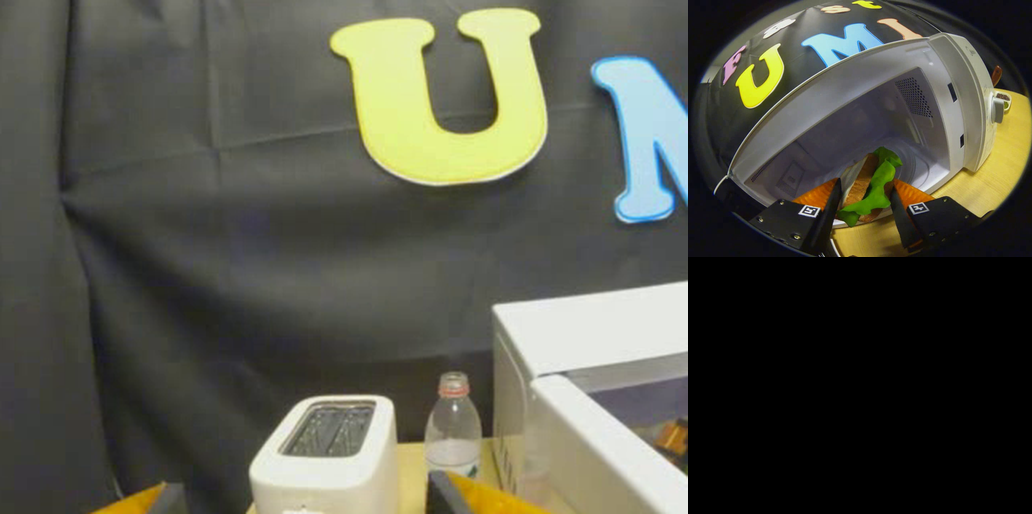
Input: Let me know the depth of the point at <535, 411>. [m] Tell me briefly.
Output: That's 0.405 metres.
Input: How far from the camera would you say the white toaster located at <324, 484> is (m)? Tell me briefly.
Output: It's about 0.433 metres away.
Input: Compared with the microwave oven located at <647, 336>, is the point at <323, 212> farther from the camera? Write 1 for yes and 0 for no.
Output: 1
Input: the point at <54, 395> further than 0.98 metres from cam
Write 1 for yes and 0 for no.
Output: 0
